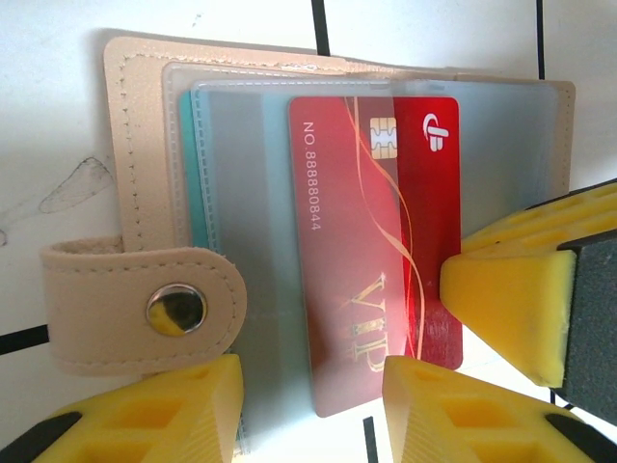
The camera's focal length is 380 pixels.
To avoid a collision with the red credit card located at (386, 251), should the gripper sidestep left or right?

left

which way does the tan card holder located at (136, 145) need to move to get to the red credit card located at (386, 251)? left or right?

right

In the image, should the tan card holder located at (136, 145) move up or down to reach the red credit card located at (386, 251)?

down

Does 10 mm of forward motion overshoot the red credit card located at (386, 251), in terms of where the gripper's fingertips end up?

no

